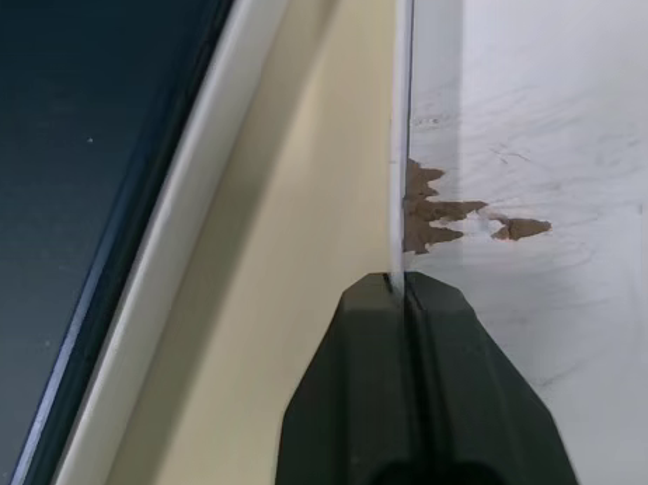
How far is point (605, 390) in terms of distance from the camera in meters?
0.107

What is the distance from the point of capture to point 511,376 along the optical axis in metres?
0.067

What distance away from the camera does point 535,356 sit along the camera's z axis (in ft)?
0.348

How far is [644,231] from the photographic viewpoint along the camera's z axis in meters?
0.112

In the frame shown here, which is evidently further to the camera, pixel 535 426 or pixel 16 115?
pixel 16 115

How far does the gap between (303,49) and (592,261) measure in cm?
8.4

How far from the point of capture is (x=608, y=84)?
0.379 ft

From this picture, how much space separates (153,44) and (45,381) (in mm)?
67

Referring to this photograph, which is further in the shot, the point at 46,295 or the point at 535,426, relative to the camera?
the point at 46,295

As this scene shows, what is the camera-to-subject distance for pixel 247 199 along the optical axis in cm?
13.6

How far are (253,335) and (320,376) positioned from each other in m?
0.067

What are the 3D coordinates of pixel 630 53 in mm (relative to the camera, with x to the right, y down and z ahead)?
(66, -41, 116)

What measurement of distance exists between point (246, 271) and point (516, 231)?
0.064 meters

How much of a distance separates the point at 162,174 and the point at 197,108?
1.5 cm

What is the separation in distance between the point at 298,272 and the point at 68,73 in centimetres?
6.5

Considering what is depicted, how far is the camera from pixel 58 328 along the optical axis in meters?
0.102

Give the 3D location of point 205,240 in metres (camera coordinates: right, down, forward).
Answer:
(-0.029, -0.001, 0.135)

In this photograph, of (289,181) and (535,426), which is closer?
(535,426)

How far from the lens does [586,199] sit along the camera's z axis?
0.112 metres

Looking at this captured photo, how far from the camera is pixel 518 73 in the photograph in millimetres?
116

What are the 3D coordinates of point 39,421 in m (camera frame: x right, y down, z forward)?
(-0.051, 0.032, 0.100)
